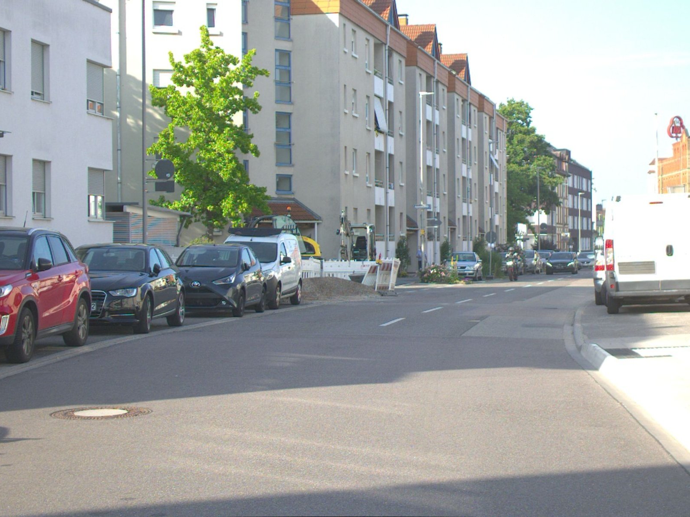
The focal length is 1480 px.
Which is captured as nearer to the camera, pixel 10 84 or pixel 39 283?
pixel 39 283

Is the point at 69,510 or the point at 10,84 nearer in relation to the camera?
the point at 69,510

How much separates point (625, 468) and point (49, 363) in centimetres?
954

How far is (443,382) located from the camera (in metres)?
15.0

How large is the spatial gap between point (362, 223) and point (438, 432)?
165 feet

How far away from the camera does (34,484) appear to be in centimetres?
892

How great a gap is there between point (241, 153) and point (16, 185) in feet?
79.9

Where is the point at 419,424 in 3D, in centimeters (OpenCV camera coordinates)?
(59, 131, 1174)

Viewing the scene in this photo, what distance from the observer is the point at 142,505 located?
8171 millimetres

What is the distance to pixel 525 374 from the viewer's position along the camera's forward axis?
16.2 meters

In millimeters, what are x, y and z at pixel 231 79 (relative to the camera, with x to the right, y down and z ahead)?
(-4708, -7416, 61440)

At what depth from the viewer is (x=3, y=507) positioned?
8174mm

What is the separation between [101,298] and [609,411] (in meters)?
9.32

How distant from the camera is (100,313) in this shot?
20200mm

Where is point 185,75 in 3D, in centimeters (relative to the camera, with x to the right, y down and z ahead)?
(-660, -753, 6098)

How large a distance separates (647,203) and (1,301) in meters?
15.1

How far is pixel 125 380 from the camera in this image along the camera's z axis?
15353 millimetres

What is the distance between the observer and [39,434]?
1128 cm

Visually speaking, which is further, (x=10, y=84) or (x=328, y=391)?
(x=10, y=84)

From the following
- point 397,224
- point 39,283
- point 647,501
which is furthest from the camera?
point 397,224

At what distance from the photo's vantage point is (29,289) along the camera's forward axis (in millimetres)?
17307

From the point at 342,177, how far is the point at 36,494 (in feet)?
190

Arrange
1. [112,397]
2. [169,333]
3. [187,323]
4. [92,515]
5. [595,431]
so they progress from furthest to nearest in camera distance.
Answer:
[187,323] → [169,333] → [112,397] → [595,431] → [92,515]
